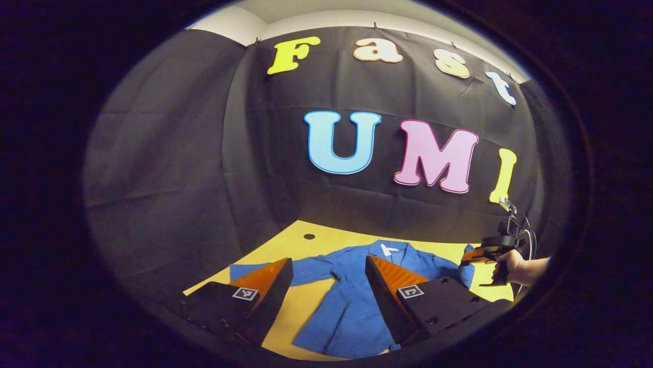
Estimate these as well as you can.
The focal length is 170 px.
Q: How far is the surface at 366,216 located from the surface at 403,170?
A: It comes to 294 mm.
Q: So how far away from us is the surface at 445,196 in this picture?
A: Close to 558 mm.
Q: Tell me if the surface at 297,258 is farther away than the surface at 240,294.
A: Yes.
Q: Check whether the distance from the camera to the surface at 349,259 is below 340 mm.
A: No.
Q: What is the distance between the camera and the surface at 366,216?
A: Around 735 mm.
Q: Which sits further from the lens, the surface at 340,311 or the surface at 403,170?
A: The surface at 403,170, by depth.
